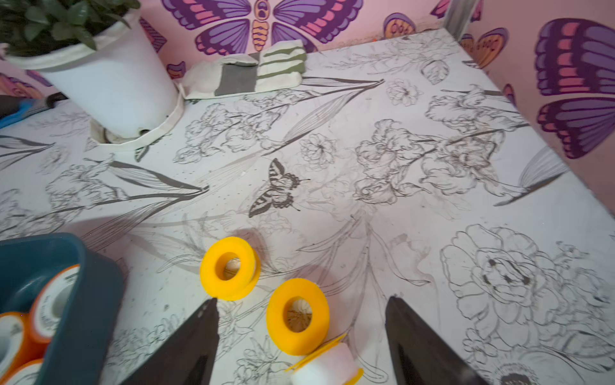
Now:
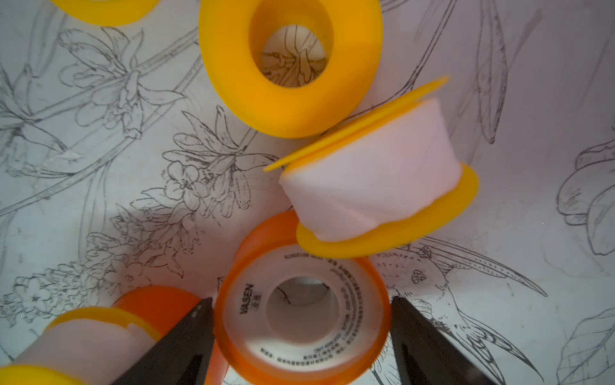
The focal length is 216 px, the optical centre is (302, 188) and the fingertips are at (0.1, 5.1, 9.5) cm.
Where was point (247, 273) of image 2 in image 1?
out of view
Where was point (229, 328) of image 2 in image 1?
out of view
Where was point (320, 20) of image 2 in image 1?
[309, 300]
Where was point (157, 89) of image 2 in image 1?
[242, 326]
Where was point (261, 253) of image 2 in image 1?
out of view
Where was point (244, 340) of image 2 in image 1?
out of view
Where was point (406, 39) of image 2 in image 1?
[346, 305]
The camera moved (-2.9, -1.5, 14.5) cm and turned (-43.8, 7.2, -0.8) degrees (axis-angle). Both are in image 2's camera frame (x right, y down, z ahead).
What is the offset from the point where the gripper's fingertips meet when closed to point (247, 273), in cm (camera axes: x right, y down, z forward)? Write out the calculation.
In image 1: out of view, so can't triangulate
Estimated depth ~ 8.3 cm
Right of the camera ~ -2.1 cm
Down from the camera ~ 3.0 cm
From the fingertips = (right, down, depth) - fingertips = (-2.1, 3.0, 8.3) - (0.1, 5.1, 9.5) = (-2.2, -2.1, -1.2) cm
Between the fingers? no
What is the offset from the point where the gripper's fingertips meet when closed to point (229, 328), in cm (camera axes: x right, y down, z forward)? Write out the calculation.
In image 1: out of view, so can't triangulate
Estimated depth ~ 8.6 cm
Right of the camera ~ -2.9 cm
Down from the camera ~ 5.2 cm
From the fingertips = (right, down, depth) - fingertips = (-2.9, 5.2, 8.6) - (0.1, 5.1, 9.5) = (-3.0, 0.1, -0.9) cm
Between the fingers? maybe
